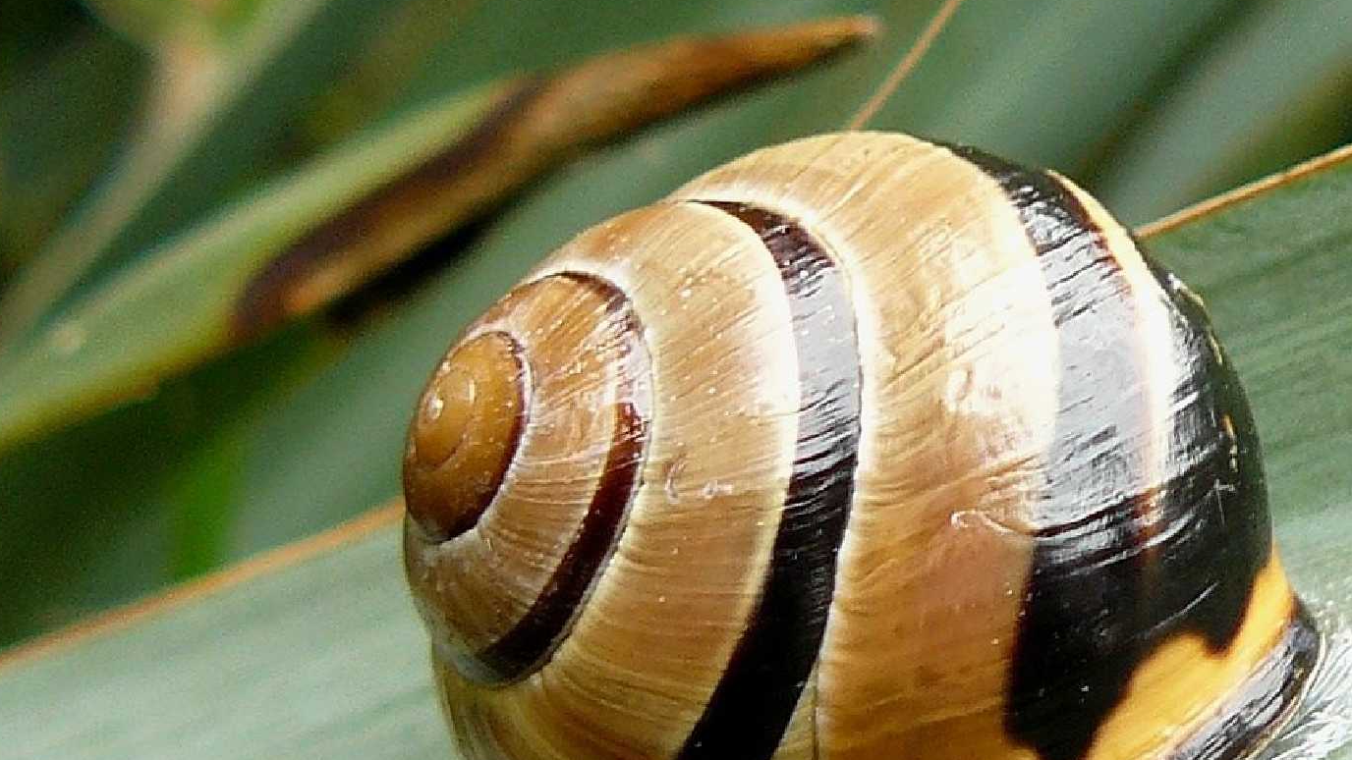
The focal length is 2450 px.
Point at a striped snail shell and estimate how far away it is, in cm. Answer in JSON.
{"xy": [849, 538], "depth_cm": 5.4}
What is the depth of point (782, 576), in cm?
5.3
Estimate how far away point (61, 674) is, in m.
0.064
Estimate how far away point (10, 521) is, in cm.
8.0
